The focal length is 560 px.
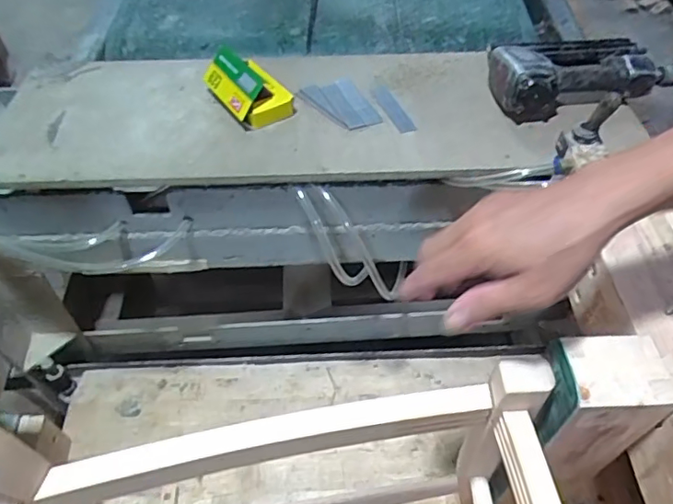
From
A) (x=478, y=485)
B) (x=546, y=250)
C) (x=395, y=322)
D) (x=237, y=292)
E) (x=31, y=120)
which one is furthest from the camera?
(x=237, y=292)

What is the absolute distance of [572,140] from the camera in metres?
0.614

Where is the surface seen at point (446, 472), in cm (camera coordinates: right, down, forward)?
(16.6, 33.4, 84.4)

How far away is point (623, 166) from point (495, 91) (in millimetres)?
396

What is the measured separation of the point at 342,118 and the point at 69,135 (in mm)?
339

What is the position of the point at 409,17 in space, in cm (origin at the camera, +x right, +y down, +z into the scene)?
(13.9, -44.8, 106.5)

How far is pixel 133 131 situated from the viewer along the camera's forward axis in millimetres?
695

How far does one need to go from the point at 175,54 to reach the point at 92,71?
0.874ft

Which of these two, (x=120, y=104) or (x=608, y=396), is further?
(x=120, y=104)

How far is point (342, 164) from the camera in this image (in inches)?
25.69

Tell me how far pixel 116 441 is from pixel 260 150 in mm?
513

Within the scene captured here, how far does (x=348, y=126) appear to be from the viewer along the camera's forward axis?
712mm

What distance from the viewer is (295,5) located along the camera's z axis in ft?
3.484

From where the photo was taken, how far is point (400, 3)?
1.093 metres

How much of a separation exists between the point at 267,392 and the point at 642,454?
584 mm

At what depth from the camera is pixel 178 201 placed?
686 mm

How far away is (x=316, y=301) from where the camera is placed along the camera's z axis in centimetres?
102.8

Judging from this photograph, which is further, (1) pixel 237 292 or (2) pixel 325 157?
(1) pixel 237 292

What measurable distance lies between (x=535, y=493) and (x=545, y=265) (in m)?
0.191

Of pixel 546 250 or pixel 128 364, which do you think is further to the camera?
pixel 128 364

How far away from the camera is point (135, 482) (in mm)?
454

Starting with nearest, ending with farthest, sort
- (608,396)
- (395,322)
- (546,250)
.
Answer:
(546,250) < (608,396) < (395,322)

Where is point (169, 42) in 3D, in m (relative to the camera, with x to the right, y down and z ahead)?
(-0.303, -0.382, 1.014)
